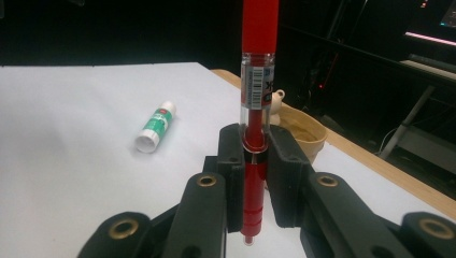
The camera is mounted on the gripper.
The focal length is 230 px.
(1) A gripper sweeps horizontally across the image from the left edge to the right edge. Which does it pass first, the glue stick seen at (150, 137) or the red pen seen at (257, 100)?
a) the glue stick b) the red pen
Solution: a) the glue stick
(2) To slip past the glue stick seen at (150, 137) without contact, should the gripper travel along the right or left part of the frame?
a) left b) right
Solution: b) right
(3) By the rule that equal-sized things look smaller with distance, which of two equal-sized objects at these positions would seem smallest, the glue stick seen at (150, 137) or the red pen seen at (257, 100)?
a) the red pen b) the glue stick
Solution: b) the glue stick
(4) If a depth map placed the glue stick seen at (150, 137) at the distance where the red pen seen at (257, 100) really is, would the mapped distance for the glue stick seen at (150, 137) be too low or too high?
a) too low b) too high
Solution: a) too low
